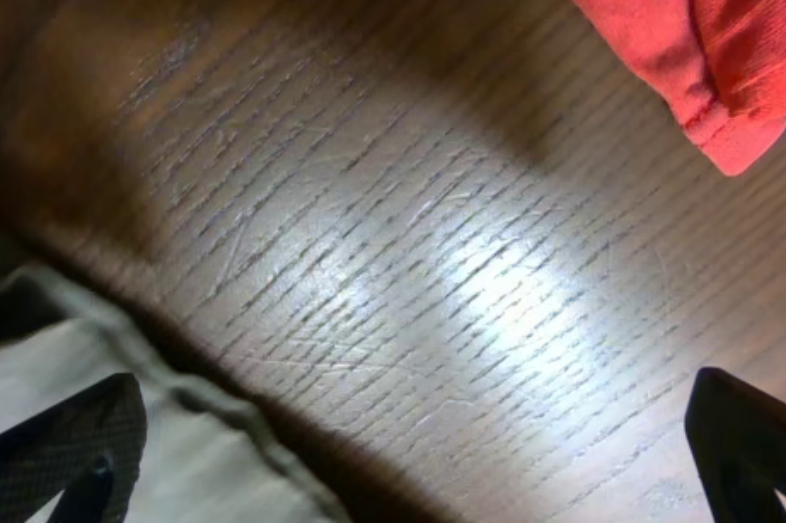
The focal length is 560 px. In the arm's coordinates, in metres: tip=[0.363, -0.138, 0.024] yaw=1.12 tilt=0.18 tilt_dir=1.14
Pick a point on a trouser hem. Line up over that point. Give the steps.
Trouser hem: pixel (213, 481)
Where the gripper would land: (384, 303)
Offset right in the image ≈ -0.045 m
Offset up in the image ≈ -0.053 m
Image right, in the arm's axes = (cos(yaw), sin(yaw)) = (cos(1.12), sin(1.12)) = (0.436, 0.900)
Image up, in the arm's axes = (-sin(yaw), cos(yaw)) = (-0.900, 0.436)
Move = offset right × image right + offset up × image up = -0.045 × (0.436, 0.900) + (-0.053) × (-0.900, 0.436) = (0.028, -0.064) m
New position = tip + move = (0.363, -0.138) + (0.028, -0.064) = (0.391, -0.202) m
Distance to move = √(0.028² + (-0.064)²) = 0.070 m
Already lined up (within 0.02 m)? 0.070 ≥ 0.02, so no
